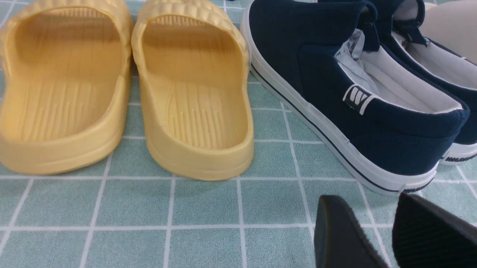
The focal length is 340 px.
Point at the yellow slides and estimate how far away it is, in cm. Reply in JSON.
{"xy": [193, 92], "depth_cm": 29.2}
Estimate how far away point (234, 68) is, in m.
0.31
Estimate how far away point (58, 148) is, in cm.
21.4
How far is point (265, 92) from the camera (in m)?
0.32
